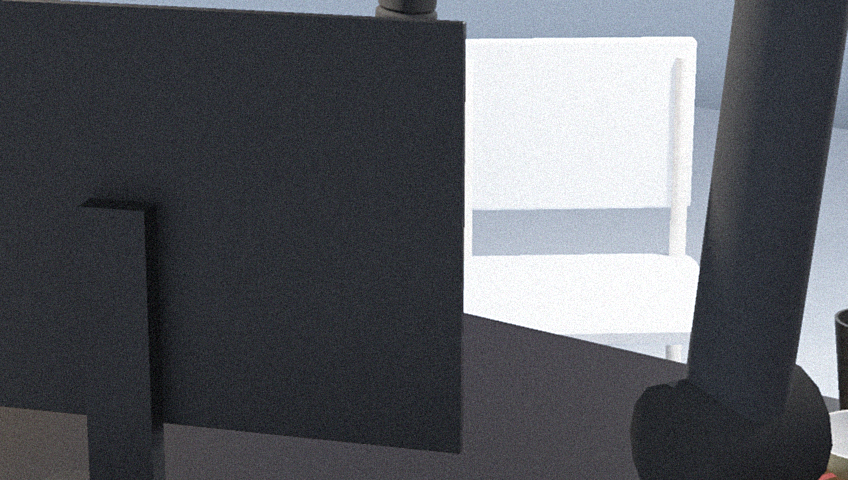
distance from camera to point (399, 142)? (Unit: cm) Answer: 159 cm
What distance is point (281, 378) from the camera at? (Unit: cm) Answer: 167 cm
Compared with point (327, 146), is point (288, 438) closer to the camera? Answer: no
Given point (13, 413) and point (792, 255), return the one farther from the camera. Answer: point (13, 413)
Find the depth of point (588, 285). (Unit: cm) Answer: 362 cm
